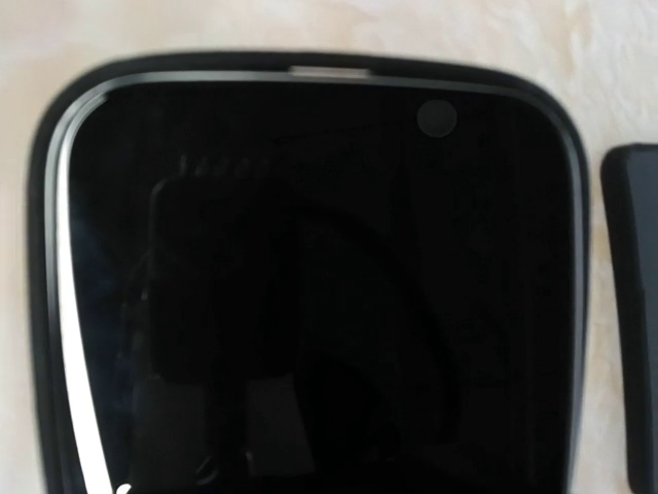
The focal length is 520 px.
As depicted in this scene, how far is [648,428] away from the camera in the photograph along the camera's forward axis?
184mm

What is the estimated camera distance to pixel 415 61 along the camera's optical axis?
0.519ft

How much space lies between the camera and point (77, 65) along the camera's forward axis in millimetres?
114

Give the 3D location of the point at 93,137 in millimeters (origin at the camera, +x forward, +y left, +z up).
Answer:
(110, 51, 24)

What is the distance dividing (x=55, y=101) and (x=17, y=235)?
32 millimetres

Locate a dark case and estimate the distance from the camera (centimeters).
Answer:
[186, 67], 12.3 centimeters

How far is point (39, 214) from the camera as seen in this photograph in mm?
107

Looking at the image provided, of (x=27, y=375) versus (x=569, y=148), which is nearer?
(x=27, y=375)

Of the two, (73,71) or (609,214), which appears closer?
(73,71)

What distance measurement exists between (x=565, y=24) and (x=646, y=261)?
0.340 ft

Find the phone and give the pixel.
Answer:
(320, 289)

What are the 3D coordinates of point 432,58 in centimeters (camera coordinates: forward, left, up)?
(16.2, -3.5, 6.1)

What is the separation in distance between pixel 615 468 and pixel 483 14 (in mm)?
184

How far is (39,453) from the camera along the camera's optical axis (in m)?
0.102

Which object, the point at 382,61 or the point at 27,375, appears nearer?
the point at 27,375

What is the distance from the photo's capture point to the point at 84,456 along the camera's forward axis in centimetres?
10.3

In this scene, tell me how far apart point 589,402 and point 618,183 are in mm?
86

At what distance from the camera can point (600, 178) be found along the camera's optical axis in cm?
19.7

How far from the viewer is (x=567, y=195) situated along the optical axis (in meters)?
0.183
